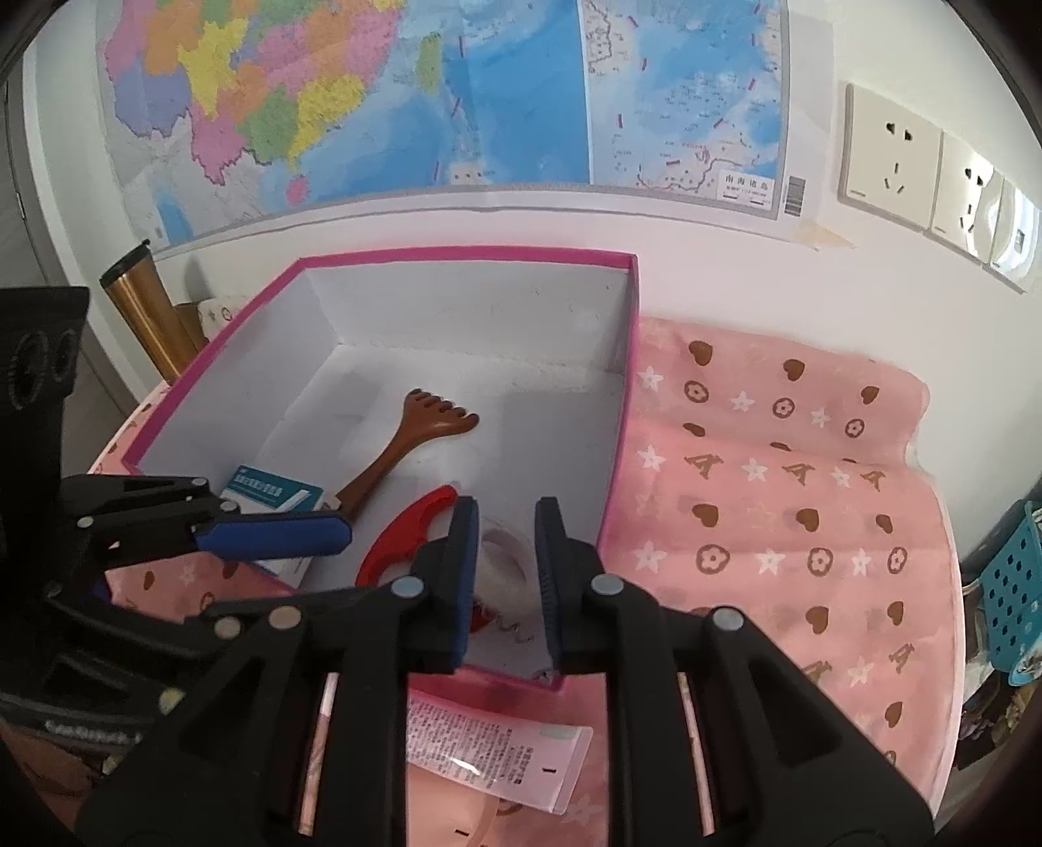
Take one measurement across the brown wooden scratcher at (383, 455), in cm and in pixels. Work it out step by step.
Physical size ≈ 10.2 cm
Endpoints: (342, 488), (452, 402)
Size in pixels = √((452 - 342)² + (488 - 402)²) = 140 px
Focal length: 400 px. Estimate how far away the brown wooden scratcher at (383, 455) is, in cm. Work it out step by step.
Distance = focal length × physical size / size in pixels = 400 × 10.2 / 140 = 29.1 cm
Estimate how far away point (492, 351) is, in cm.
33.5
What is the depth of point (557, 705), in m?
0.16
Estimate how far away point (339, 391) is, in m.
0.34
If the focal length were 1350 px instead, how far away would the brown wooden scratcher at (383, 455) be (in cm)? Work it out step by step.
Distance = focal length × physical size / size in pixels = 1350 × 10.2 / 140 = 98.4 cm
